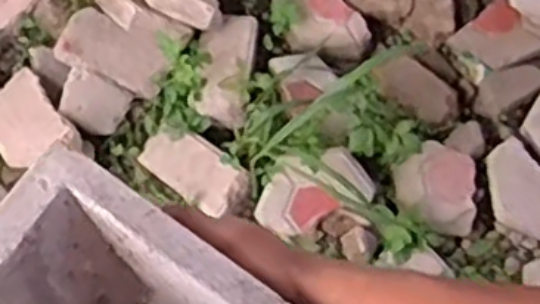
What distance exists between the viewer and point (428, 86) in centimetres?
166.8

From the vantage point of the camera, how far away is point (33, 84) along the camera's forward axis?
5.264 feet

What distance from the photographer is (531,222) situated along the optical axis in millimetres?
1624

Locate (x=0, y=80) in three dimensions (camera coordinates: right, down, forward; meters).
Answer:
(-0.524, -0.139, 1.669)

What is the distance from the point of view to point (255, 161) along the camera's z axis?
1564 mm

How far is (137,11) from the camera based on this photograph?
62.57 inches

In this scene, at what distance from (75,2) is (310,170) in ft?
1.803

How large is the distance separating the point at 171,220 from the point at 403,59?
120.7 cm

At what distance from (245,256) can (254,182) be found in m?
1.042

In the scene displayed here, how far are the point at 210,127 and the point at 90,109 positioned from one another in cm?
22.4

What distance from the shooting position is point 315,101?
5.107 ft

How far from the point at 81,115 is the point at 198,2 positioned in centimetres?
30.0

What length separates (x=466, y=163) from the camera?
1.633 metres

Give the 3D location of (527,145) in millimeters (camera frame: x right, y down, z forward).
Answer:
(473, -14, 1672)

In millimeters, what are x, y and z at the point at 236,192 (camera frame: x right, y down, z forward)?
(-60, 72, 1565)

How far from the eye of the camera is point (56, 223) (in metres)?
0.501

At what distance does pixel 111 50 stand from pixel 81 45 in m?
0.058

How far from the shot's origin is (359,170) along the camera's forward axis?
1.545m

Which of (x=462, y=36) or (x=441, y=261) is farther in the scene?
(x=462, y=36)
